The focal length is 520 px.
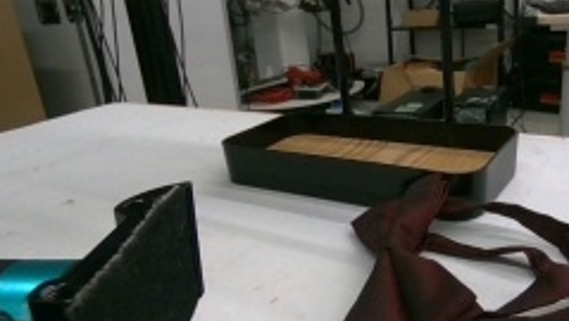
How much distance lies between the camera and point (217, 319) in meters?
0.23

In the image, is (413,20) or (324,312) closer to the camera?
(324,312)

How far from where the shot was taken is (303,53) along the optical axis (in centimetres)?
324.9

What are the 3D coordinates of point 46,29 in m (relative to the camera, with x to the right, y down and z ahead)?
(-0.960, -0.531, 2.286)

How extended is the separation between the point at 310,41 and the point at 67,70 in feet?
5.26

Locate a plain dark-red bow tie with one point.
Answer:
(420, 291)

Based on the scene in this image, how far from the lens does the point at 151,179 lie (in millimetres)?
429

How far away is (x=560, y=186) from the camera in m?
0.31

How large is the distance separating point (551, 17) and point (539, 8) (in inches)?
6.02

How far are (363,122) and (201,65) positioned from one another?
225.1 cm

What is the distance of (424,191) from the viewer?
26.2 centimetres

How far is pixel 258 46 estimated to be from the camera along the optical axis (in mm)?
3243

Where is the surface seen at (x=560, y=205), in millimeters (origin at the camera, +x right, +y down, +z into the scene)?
(163, 26, 286)

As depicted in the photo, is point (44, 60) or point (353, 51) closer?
point (44, 60)

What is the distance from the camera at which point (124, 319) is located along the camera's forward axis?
2.96 inches

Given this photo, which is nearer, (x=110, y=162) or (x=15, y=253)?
(x=15, y=253)

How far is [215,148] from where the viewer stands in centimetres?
48.9

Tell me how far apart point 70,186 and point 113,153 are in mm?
83
